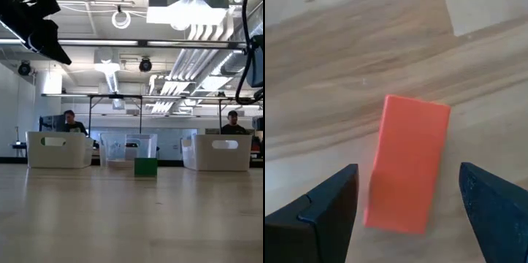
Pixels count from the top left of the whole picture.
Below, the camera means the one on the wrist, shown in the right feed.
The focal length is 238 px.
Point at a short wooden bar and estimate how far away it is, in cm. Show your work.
Pixel: (406, 164)
Opposite edges: (395, 230), (418, 100)
Apparent size = √((418 − 395)² + (230 − 100)²) = 132 px
Physical size ≈ 5.7 cm
Distance = focal length × physical size ÷ apparent size = 238 × 5.7 ÷ 132 = 10.3 cm
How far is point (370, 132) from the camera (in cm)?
12.0
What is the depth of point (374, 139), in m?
0.12
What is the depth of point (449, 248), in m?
0.13
